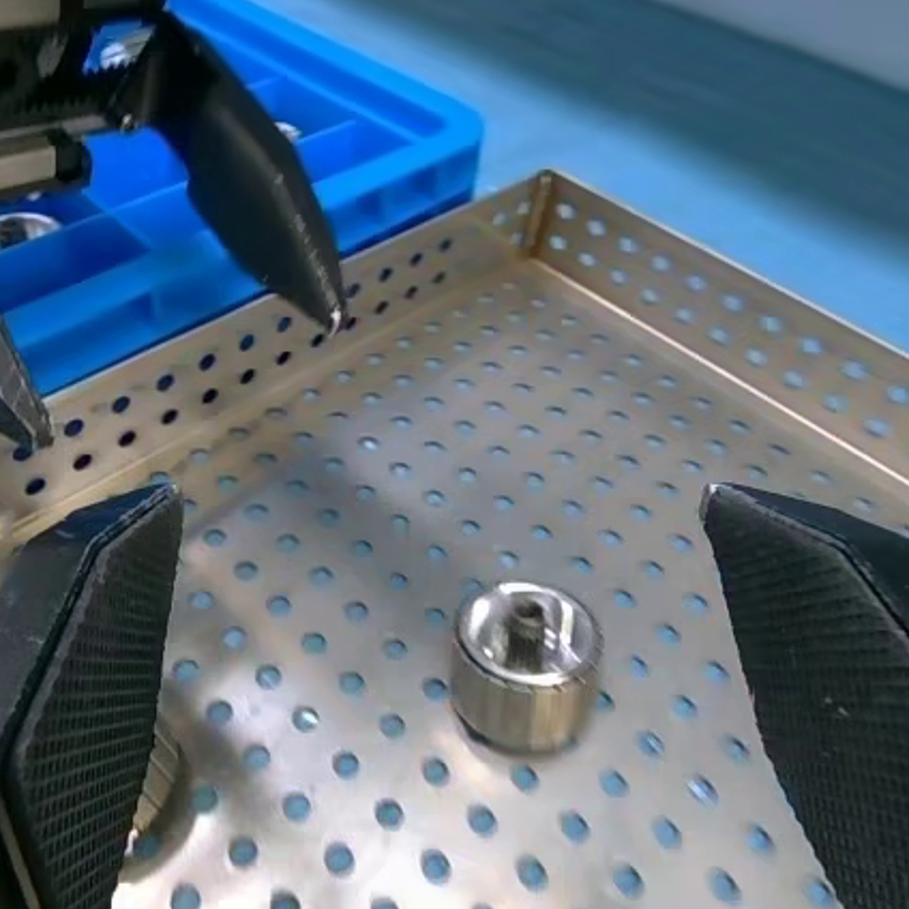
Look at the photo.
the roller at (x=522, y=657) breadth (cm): 3.3
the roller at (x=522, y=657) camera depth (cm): 19.6
